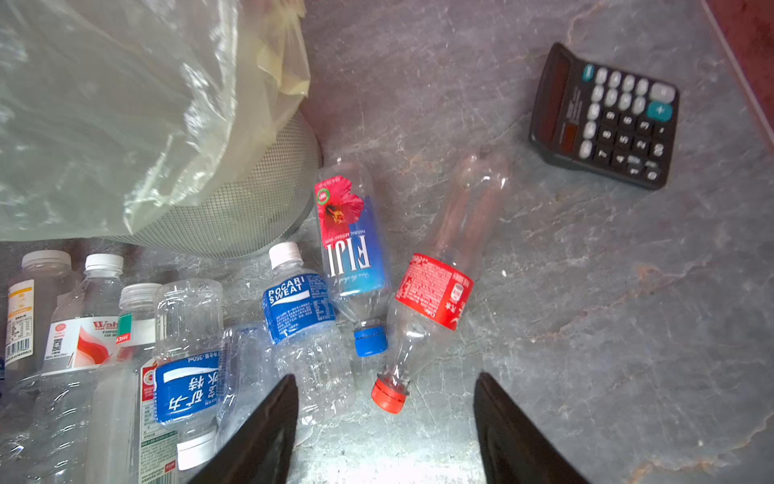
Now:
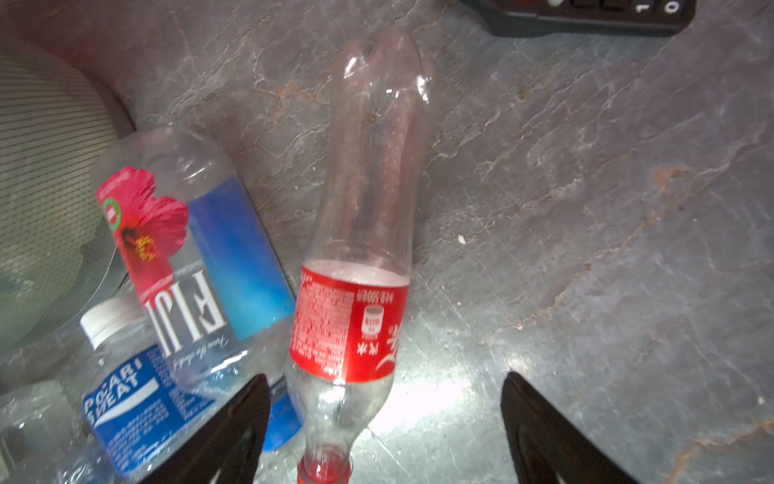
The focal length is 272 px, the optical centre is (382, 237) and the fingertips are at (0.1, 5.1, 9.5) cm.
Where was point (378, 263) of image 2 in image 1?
[462, 263]
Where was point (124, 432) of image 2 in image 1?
[288, 313]
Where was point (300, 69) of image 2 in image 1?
[425, 150]
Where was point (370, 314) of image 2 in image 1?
[456, 288]
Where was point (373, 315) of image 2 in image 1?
[458, 289]
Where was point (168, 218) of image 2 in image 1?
[354, 205]
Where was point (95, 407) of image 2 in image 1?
[275, 295]
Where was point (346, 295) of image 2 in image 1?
[447, 273]
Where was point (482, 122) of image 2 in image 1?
[530, 208]
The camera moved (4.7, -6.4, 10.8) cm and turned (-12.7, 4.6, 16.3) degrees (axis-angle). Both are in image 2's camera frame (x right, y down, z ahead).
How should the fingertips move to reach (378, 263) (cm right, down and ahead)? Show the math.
Match in image 1: (462, 263)
Lens distortion: small
Without the rotation = (462, 263) rotated by (12.7, -4.6, -16.3) degrees = (435, 183)
Shift in y = 183 - 263 = -80 px
Pixels from centre = 183 - 237 = -54 px
Depth = (focal length × move down - pixels from centre × move ahead) / shift = (272 × (-6.4) - (-54) × 10.8) / (-80) = (-1740.8 - (-583.2)) / (-80) = -1157.6 / (-80) = 14.5 cm
Right of the camera = (x - centre x) × depth / focal length = (378 - 382) × 14.5 / 272 = -0.2 cm
Down from the camera = (y - centre y) × depth / focal length = (263 - 237) × 14.5 / 272 = 1.4 cm
Offset = (right, down, depth) - fingertips = (-0.2, 1.4, 14.5) - (0.1, 5.1, 9.5) = (-0.3, -3.7, 5.0) cm
Would closing now pinch that exact spot? no
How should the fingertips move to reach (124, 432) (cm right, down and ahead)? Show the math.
Match in image 1: (288, 313)
Lens distortion: small
Without the rotation = (288, 313) rotated by (12.7, -4.6, -16.3) degrees = (285, 278)
Shift in x = 285 - 124 = 161 px
Pixels from centre = 285 - 382 = -97 px
Depth = (focal length × move right - pixels from centre × move ahead) / shift = (272 × 4.7 - (-97) × 10.8) / 161 = (1278.4 - (-1047.6)) / 161 = 2326 / 161 = 14.4 cm
Right of the camera ≈ -13.7 cm
Down from the camera ≈ 9.6 cm
Offset = (right, down, depth) - fingertips = (-13.7, 9.6, 14.4) - (0.1, 5.1, 9.5) = (-13.8, 4.5, 4.9) cm
Would closing now pinch that exact spot? no
